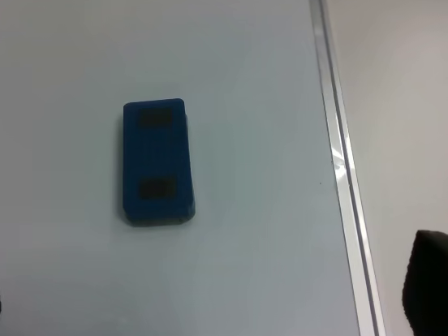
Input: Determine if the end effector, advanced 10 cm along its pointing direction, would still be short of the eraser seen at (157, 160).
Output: Yes.
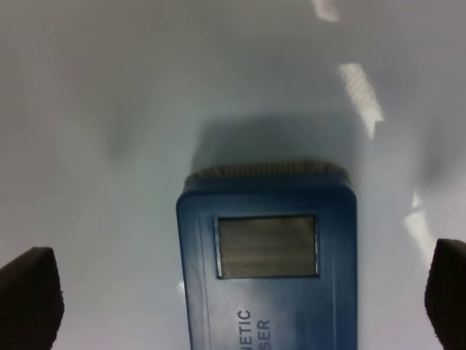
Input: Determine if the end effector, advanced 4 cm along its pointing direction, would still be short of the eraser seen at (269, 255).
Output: No.
